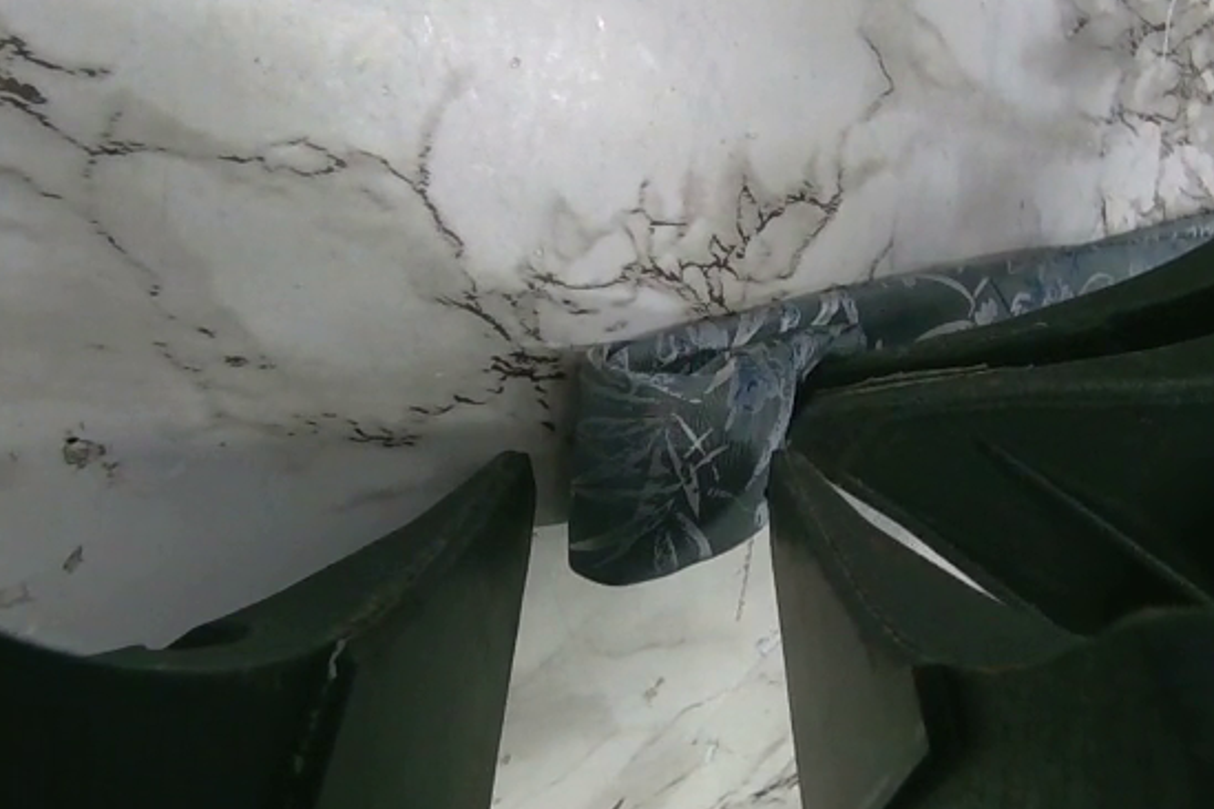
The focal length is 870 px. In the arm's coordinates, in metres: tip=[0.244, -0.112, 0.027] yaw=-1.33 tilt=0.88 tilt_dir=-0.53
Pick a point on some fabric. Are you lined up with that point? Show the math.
Fabric: pixel (688, 405)
Where the gripper would land if lowered straight down: (632, 463)
Gap right in the image ~ 0.011 m
Gap up in the image ~ 0.009 m
Image right, in the arm's axes = (cos(yaw), sin(yaw)) = (cos(-1.33), sin(-1.33)) = (0.238, -0.971)
Image up, in the arm's axes = (-sin(yaw), cos(yaw)) = (0.971, 0.238)
Move = gap right * image right + gap up * image up = 0.011 * (0.238, -0.971) + 0.009 * (0.971, 0.238) = (0.011, -0.009) m
Target = tip + move = (0.244, -0.112) + (0.011, -0.009) = (0.255, -0.121) m
Distance to move = sqrt(0.011**2 + (-0.009)**2) = 0.014 m
Lined up (within 0.02 m)? 0.014 < 0.02, so yes
